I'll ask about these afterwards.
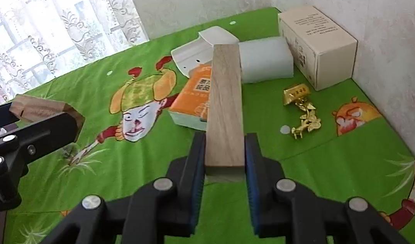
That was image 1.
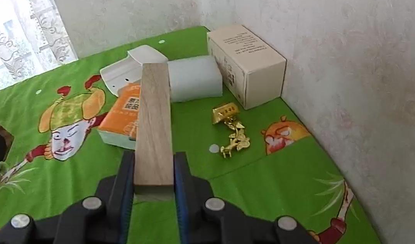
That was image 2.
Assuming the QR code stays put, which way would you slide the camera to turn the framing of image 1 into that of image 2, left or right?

Right.

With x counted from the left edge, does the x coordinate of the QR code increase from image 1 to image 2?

No.

